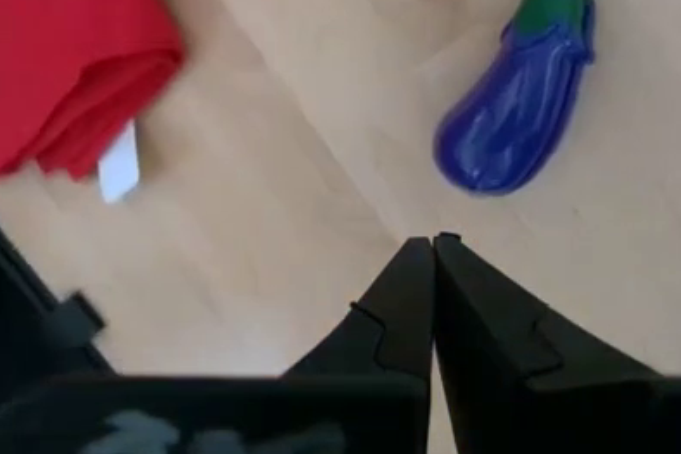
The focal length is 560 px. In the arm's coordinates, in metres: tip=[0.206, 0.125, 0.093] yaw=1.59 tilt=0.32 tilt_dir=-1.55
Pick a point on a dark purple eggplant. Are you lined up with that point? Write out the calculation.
Dark purple eggplant: at (519, 109)
Spot straight below the gripper: (479, 146)
Gap right in the image ≈ 0.010 m
Gap up in the image ≈ 0.012 m
Image right, in the arm's axes = (cos(yaw), sin(yaw)) = (cos(1.59), sin(1.59)) = (-0.019, 1.000)
Image up, in the arm's axes = (-sin(yaw), cos(yaw)) = (-1.000, -0.019)
Move = gap right * image right + gap up * image up = 0.010 * (-0.019, 1.000) + 0.012 * (-1.000, -0.019) = (-0.012, 0.010) m
New position = tip + move = (0.206, 0.125) + (-0.012, 0.010) = (0.194, 0.135) m
Distance to move = sqrt((-0.012)^2 + 0.010^2) = 0.016 m
Lined up (within 0.02 m)? 0.016 < 0.02, so yes
